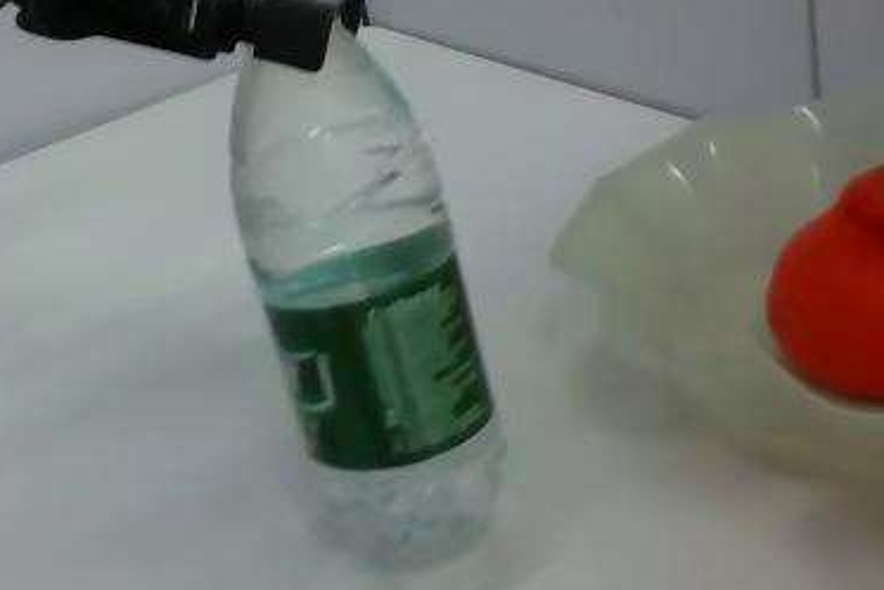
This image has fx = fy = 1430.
Is the bottle more than 0.1 meters wide, edge to edge? Answer: No
distance camera the bottle
(Unit: meters) Answer: 0.418 meters
